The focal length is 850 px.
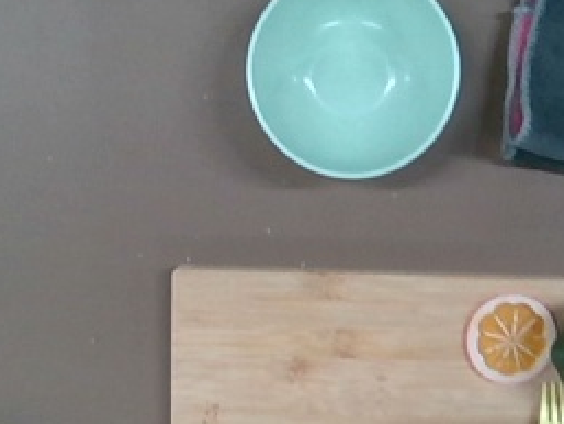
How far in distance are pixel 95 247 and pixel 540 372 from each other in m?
0.297

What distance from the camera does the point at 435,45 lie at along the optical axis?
19.45 inches

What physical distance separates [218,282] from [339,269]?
7.8cm

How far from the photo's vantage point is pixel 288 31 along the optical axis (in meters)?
0.508

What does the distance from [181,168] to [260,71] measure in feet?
0.289

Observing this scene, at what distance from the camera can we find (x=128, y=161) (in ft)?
1.802

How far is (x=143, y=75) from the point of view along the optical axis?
0.544 meters

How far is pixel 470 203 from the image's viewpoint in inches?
21.28

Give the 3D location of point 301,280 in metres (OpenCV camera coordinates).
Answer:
(0.013, 0.043, 0.538)

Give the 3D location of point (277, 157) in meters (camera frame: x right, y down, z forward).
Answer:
(-0.002, -0.035, 0.544)

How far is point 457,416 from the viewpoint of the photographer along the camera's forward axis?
0.540m

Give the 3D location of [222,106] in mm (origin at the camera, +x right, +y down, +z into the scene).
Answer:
(-37, -66, 543)

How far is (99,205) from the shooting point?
55.3 centimetres

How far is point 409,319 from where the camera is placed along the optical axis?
0.536 meters

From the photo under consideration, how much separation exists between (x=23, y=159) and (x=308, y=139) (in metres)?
0.186

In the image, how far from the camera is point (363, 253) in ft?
1.794

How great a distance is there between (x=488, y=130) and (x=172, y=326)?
0.237 meters

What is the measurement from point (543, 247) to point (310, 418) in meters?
0.186
